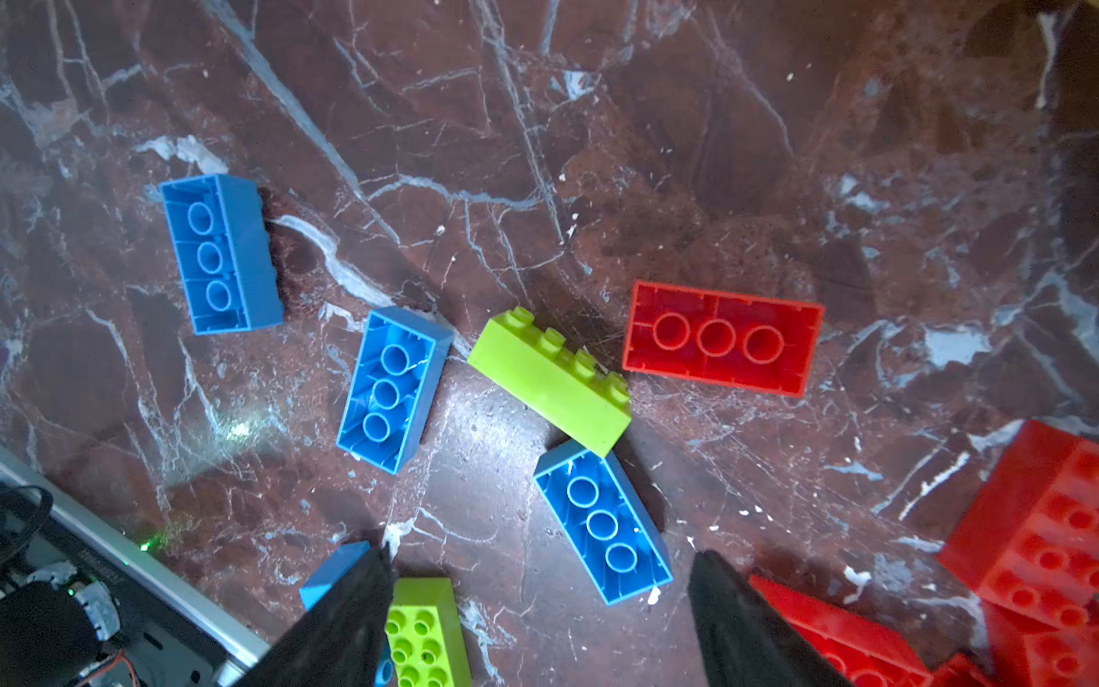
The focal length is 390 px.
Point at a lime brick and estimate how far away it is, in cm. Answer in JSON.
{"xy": [550, 380], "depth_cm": 14.7}
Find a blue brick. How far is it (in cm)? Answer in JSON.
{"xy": [601, 523], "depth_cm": 16.8}
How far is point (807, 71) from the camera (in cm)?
13.9
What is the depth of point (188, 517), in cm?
23.8
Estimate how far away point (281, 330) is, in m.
0.201
